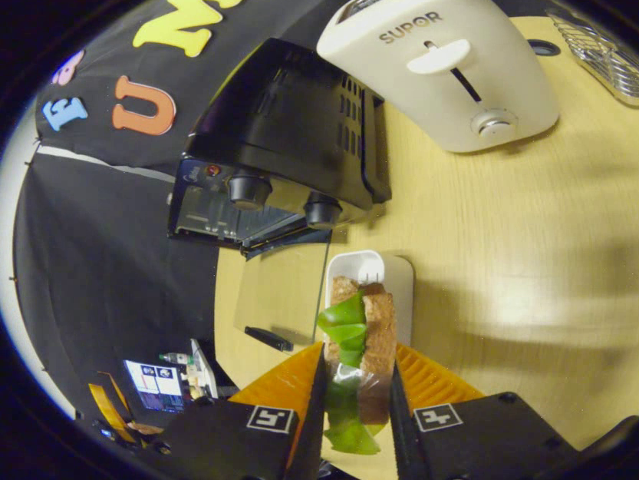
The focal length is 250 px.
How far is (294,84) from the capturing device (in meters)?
0.188

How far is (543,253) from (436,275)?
0.094 meters

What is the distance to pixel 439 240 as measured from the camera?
0.642ft

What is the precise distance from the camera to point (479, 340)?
139 mm

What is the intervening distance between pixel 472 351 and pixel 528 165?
0.178 metres

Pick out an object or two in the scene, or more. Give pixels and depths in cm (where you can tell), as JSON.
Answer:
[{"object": "oven", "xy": [283, 143], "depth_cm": 17.2}, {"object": "white toaster", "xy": [443, 57]}, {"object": "wire basket", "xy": [608, 61]}, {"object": "white tray", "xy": [383, 269]}, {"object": "sandwich", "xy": [365, 334], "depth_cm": 10.5}]

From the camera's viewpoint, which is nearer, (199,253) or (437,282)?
(437,282)

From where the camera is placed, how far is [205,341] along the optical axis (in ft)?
4.146

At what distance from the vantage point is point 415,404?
2.57 inches

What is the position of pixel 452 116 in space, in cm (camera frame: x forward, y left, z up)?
(13.3, -9.0, 10.0)

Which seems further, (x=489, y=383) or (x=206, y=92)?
(x=206, y=92)

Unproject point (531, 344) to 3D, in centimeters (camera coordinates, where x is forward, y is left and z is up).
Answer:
(10.5, -14.2, -8.1)

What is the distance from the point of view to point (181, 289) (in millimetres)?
1173

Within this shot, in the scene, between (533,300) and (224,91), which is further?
(224,91)

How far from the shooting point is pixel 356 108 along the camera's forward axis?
0.754 feet

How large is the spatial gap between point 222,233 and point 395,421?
0.455m

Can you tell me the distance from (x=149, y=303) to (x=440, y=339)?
1430 millimetres

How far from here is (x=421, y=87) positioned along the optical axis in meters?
0.115
